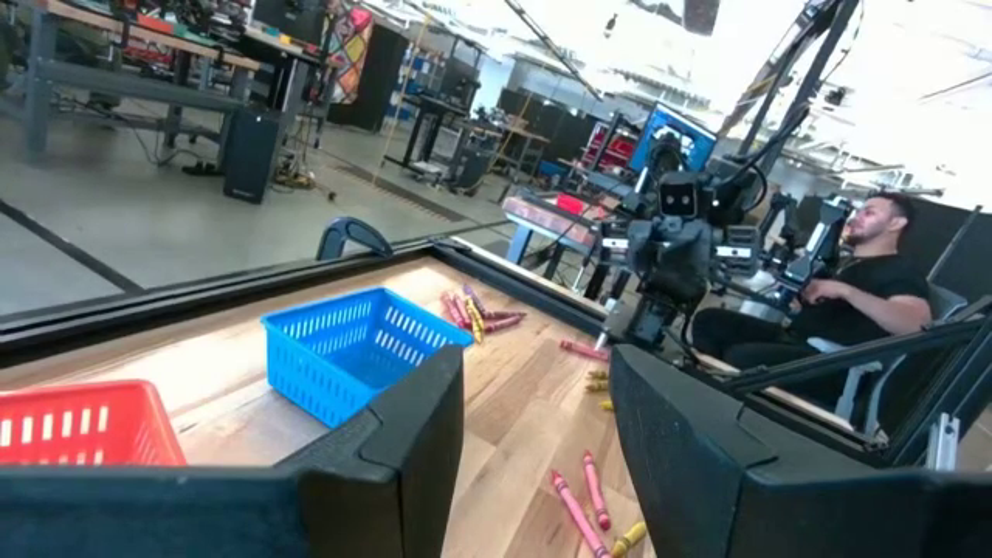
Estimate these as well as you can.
<question>Determine the lateral and vertical displacement of the end effector required to align it with the crayon at pixel (x=597, y=498) in the gripper's frame.
A: left 67 mm, up 240 mm
B: right 67 mm, up 240 mm
C: right 67 mm, down 240 mm
D: left 67 mm, down 240 mm</question>
<answer>C</answer>
<question>How far is the blue basket at pixel (x=349, y=341) displaced sideways from the gripper fingers?
A: right 150 mm
B: left 150 mm</question>
<answer>B</answer>
<question>Tell me whether the orange basket at pixel (x=98, y=425) is left or right of the end effector.
A: left
B: right</question>
<answer>A</answer>
<question>How much higher or lower than the tool line is the orange basket at pixel (x=98, y=425), as seen by the wrist camera?
A: down 97 mm
B: up 97 mm</question>
<answer>A</answer>
